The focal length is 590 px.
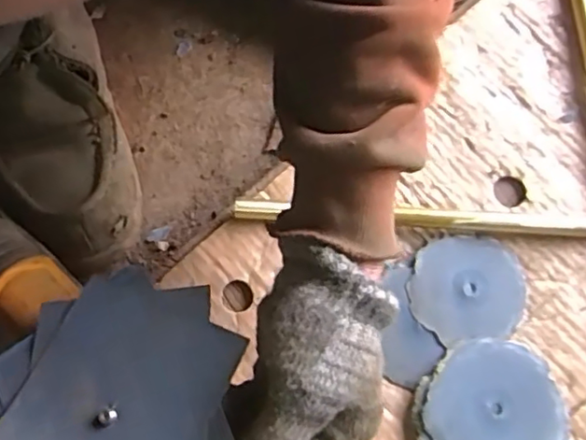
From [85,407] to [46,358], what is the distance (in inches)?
1.75

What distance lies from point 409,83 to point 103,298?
0.221m

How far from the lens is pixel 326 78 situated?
309 mm

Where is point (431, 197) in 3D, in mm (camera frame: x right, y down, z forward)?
(111, -18, 482)

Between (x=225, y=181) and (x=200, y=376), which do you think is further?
(x=225, y=181)

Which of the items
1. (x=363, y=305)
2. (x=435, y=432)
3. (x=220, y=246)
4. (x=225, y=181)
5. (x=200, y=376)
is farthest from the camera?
(x=225, y=181)

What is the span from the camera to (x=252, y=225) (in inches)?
18.41

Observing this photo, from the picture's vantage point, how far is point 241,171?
20.52 inches

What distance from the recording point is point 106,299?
364 mm

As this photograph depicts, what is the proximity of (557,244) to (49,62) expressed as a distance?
41.2cm

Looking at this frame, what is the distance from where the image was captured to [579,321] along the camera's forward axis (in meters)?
0.452

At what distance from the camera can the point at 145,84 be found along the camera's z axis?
0.550 m

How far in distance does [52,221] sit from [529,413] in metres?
0.381

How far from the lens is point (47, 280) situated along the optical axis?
0.409 m

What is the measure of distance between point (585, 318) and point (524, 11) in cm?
26.4

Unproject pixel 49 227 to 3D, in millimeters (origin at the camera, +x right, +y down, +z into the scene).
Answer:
(-186, 6, 451)

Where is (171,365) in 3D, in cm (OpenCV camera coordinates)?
(-7.1, 8.5, 33.8)

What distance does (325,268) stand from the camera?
11.99 inches

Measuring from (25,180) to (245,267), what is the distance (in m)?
0.184

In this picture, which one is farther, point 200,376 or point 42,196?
point 42,196

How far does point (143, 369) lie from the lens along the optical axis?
1.118 feet

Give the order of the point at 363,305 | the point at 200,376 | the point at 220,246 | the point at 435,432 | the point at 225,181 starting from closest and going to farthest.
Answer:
the point at 363,305, the point at 200,376, the point at 435,432, the point at 220,246, the point at 225,181

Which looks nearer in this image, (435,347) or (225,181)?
(435,347)
